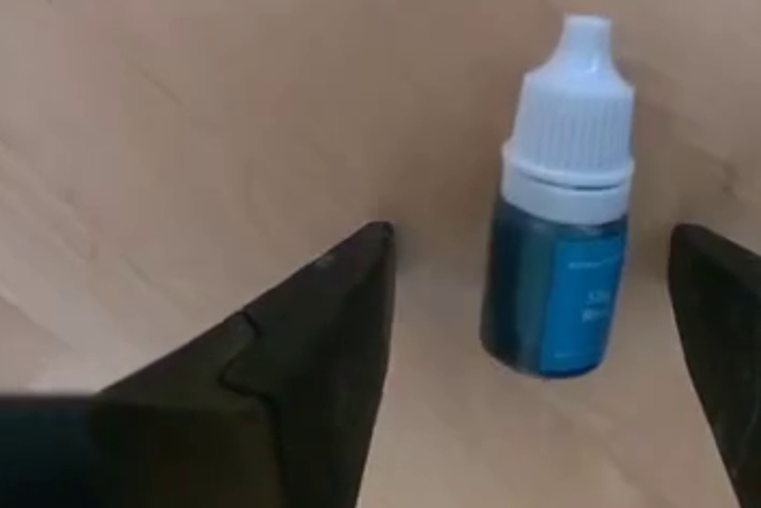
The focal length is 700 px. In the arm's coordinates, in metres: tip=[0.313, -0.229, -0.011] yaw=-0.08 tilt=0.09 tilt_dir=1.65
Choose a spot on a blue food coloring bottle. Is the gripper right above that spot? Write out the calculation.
Blue food coloring bottle: at (557, 246)
Going straight down, the gripper lands at: (529, 272)
Offset right in the picture ≈ 0.002 m
Offset up in the picture ≈ 0.012 m
Picture right, in the arm's axes = (cos(yaw), sin(yaw)) = (cos(-0.08), sin(-0.08)) = (0.997, -0.080)
Picture up, in the arm's axes = (-sin(yaw), cos(yaw)) = (0.080, 0.997)
Move = offset right * picture right + offset up * picture up = 0.002 * (0.997, -0.080) + 0.012 * (0.080, 0.997) = (0.003, 0.012) m
New position = tip + move = (0.313, -0.229) + (0.003, 0.012) = (0.316, -0.217) m
Length of the move = sqrt(0.003^2 + 0.012^2) = 0.012 m
Lined up (within 0.02 m)? 0.012 < 0.02, so yes
